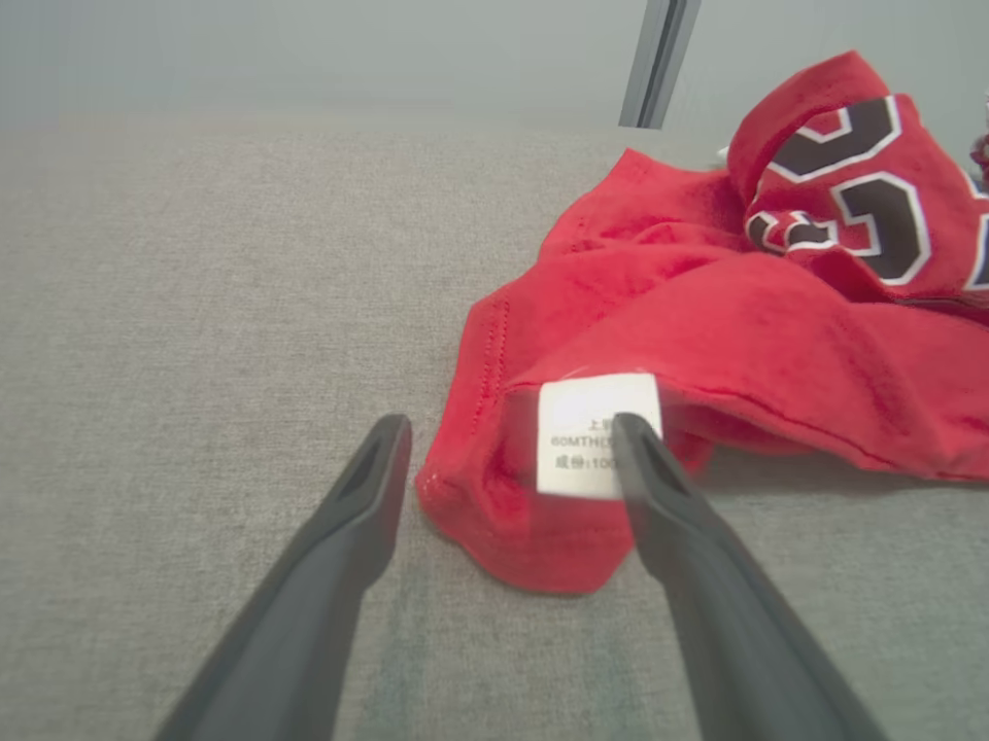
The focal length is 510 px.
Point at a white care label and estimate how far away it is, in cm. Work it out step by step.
Location: (582, 402)
Endpoints: (598, 498), (601, 376)
Size in the image = sqrt((601 - 598)**2 + (498 - 376)**2) = 122 px
Physical size ~ 2.6 cm
Distance from the camera = focal length * physical size / size in the image = 510 * 2.6 / 122 = 10.9 cm
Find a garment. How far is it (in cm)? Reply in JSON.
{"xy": [852, 320], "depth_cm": 14.2}
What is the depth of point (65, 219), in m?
0.225
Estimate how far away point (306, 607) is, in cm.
6.3
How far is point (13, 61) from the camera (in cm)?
54.5
